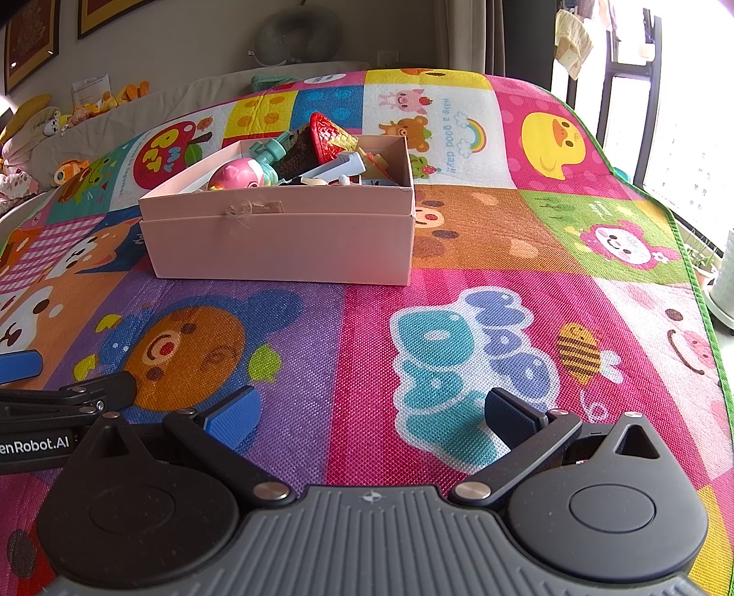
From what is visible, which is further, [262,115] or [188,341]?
[262,115]

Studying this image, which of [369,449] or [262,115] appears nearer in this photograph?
[369,449]

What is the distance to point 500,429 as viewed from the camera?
11.7 centimetres

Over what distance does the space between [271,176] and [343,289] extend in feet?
0.334

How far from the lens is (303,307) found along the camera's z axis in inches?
8.30

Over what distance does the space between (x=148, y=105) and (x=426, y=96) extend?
1.169 m

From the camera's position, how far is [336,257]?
0.709 feet

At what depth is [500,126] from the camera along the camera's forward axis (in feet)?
1.366

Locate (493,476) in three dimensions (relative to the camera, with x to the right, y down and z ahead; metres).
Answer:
(0.025, 0.034, 0.060)

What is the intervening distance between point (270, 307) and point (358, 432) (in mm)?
105

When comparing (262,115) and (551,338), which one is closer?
(551,338)

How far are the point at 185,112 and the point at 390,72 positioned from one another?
90.7 centimetres

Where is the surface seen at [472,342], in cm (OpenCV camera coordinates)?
(5.6, 1.9, 18.7)

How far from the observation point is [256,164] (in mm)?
218

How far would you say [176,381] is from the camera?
6.30 inches

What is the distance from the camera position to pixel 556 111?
1.379 ft

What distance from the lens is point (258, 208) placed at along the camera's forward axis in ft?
0.647

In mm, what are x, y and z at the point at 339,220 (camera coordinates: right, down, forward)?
(-20, -54, 201)

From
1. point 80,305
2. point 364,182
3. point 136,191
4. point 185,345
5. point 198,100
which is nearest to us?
point 185,345

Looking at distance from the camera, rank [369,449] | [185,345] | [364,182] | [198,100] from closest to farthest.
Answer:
[369,449] → [185,345] → [364,182] → [198,100]

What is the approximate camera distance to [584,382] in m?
0.160

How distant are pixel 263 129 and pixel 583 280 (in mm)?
433

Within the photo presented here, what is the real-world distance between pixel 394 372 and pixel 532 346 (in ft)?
0.275
